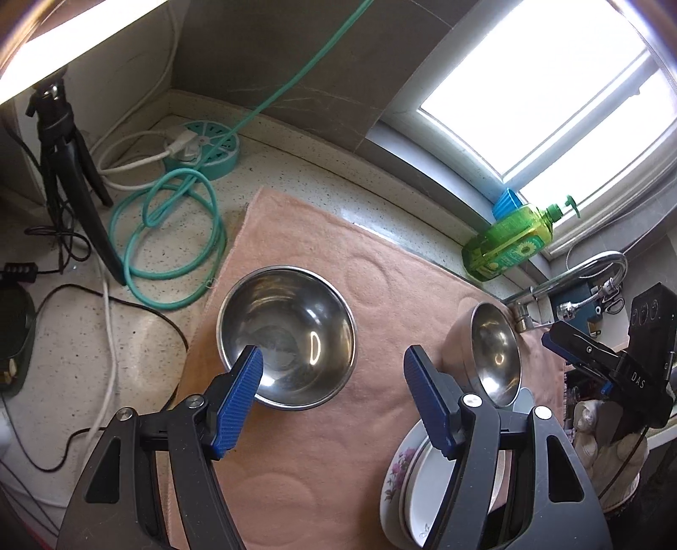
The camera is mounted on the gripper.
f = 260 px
I'm trying to figure out if the spot at (138, 248) or the spot at (486, 254) is closer to the camera. Which?
Answer:
spot at (138, 248)
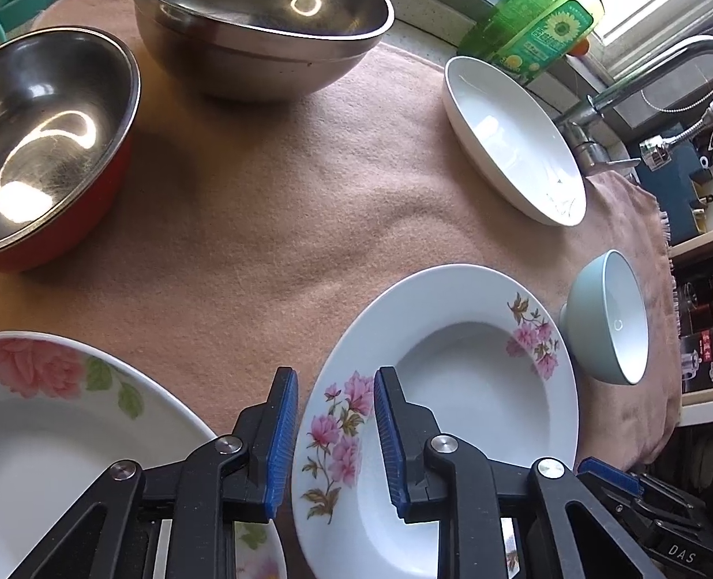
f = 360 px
I'm trying to figure out if the spot at (319, 269) or the spot at (62, 348) is closer to the camera. Which?
Answer:
spot at (62, 348)
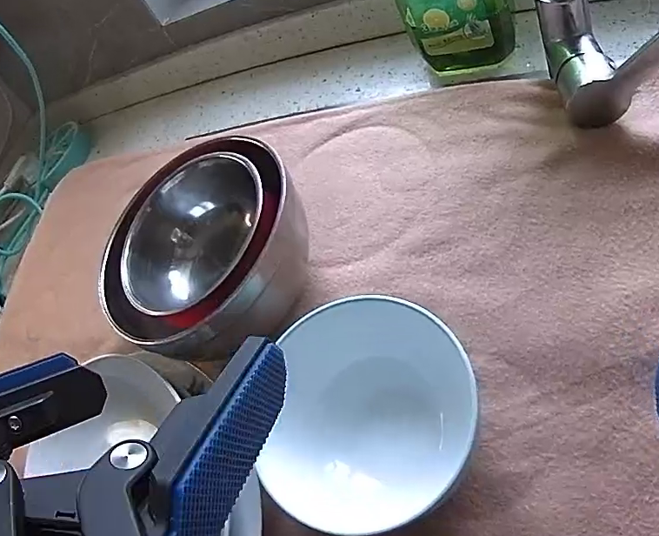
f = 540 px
I'm trying to figure out if the spot at (262, 71) or the spot at (605, 451) is closer to the camera. Which?
Answer:
spot at (605, 451)
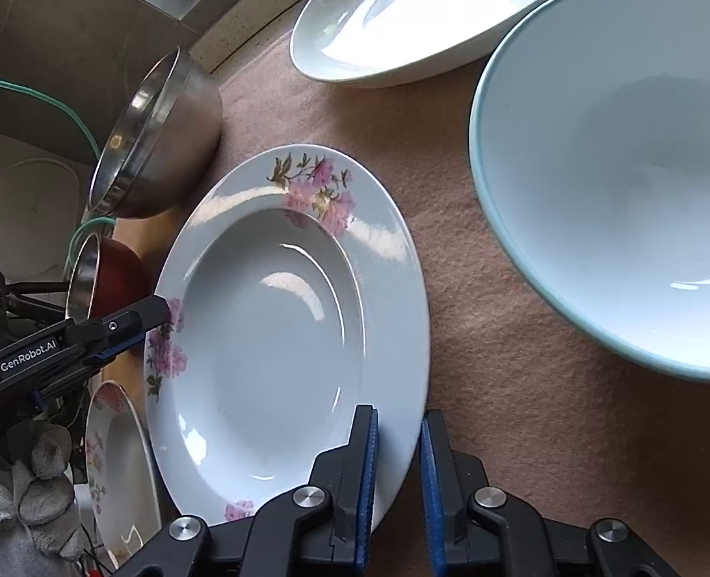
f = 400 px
I'm trying to figure out if the spot at (240, 92) or the spot at (270, 231) is closer to the camera. Which?
Answer:
spot at (270, 231)
